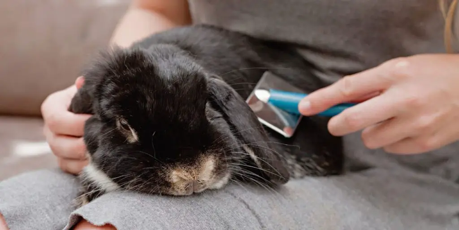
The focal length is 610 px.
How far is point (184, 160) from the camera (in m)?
0.481
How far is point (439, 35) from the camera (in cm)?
60.4
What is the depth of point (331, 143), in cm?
64.0
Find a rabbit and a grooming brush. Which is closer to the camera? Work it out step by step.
Rabbit: pixel (193, 116), depth ~ 49.3 cm
Grooming brush: pixel (282, 104), depth ~ 58.4 cm
Depths: 49.3 < 58.4
Closer to the camera: rabbit
